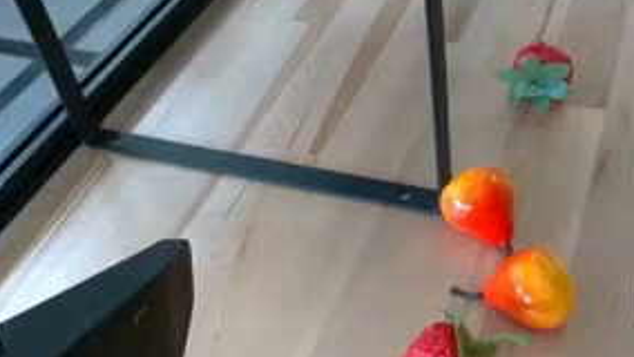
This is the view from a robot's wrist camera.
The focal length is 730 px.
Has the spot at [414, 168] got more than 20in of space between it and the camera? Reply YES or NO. NO.
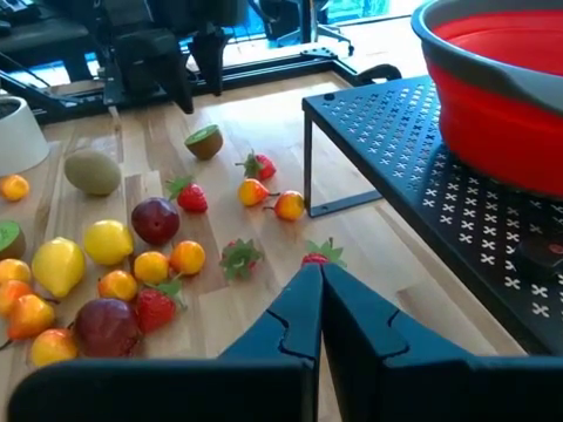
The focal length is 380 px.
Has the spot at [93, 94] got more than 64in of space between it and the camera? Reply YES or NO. NO.
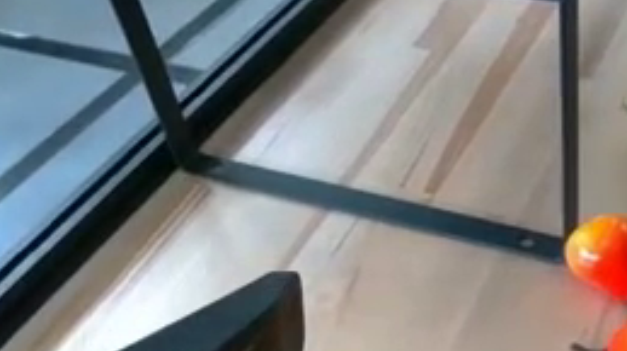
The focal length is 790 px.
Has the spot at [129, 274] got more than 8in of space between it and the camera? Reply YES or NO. YES.
